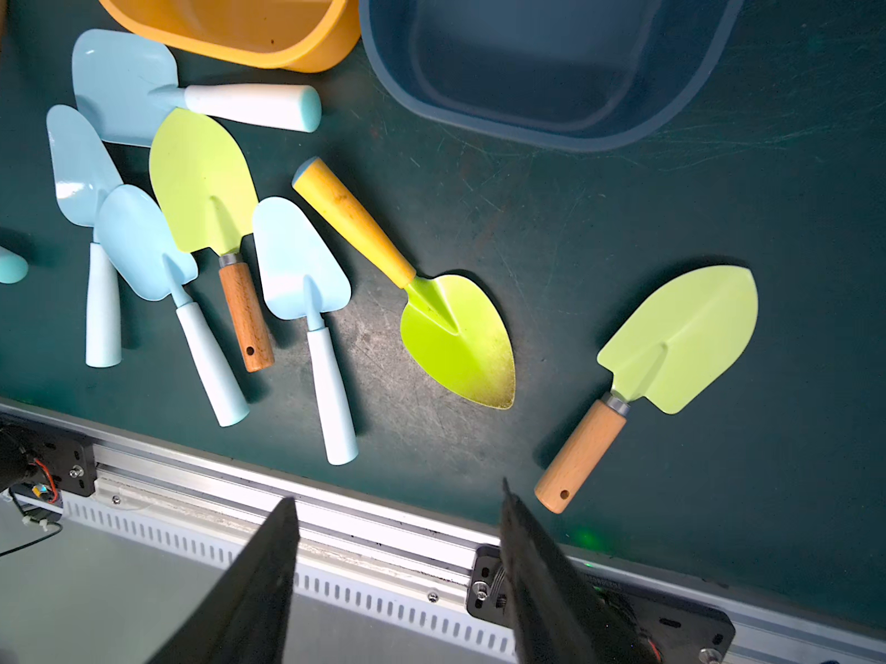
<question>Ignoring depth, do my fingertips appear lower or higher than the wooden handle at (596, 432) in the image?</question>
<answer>lower</answer>
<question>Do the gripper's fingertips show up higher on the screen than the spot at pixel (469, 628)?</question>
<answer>yes</answer>
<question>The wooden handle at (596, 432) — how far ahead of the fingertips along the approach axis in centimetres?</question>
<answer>14.0 cm</answer>
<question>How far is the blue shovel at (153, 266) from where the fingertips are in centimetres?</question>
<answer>31.2 cm</answer>
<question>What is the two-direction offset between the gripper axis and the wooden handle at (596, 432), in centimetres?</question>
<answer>right 13.8 cm, then down 9.9 cm</answer>
